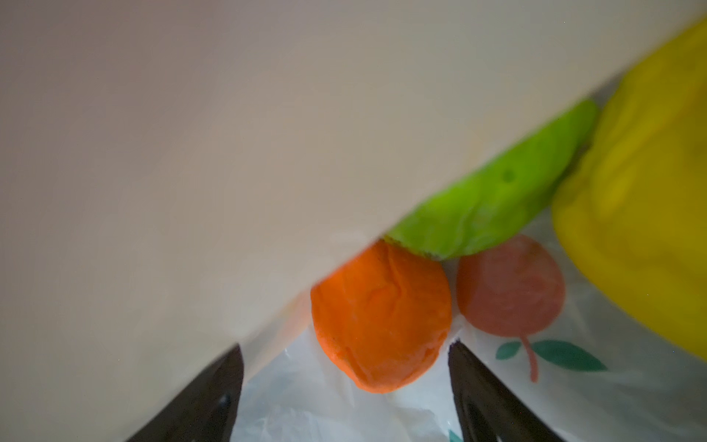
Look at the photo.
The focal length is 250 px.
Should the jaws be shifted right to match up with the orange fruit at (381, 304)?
Yes
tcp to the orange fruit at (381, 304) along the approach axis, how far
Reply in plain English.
1.2cm or so.
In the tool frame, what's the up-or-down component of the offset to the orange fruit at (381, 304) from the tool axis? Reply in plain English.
Offset is 1.2cm up.
